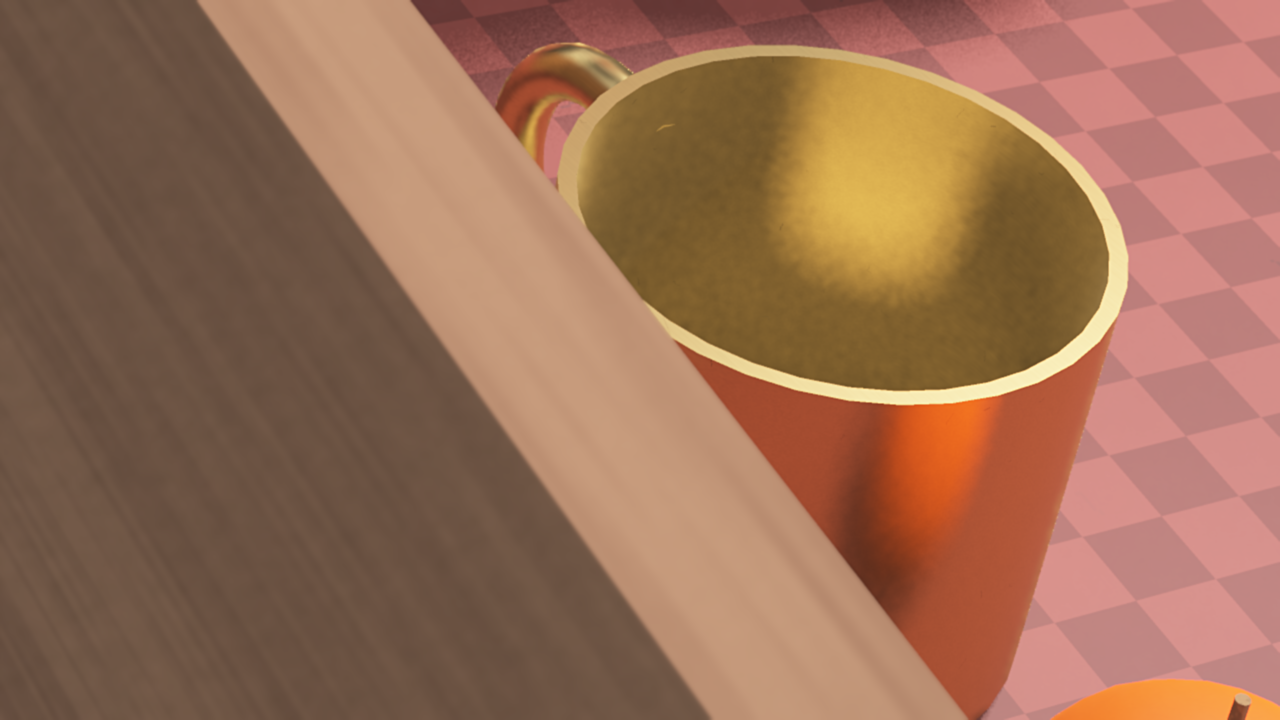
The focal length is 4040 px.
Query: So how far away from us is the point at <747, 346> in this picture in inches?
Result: Approx. 28 in.
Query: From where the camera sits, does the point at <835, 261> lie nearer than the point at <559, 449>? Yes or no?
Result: No.
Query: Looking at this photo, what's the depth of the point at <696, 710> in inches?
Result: Approx. 13 in.
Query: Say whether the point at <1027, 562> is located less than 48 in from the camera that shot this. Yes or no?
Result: Yes.
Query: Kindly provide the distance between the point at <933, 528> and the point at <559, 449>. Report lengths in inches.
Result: Approx. 11 in.
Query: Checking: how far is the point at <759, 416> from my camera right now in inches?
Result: Approx. 24 in.
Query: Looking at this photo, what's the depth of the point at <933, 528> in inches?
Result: Approx. 25 in.
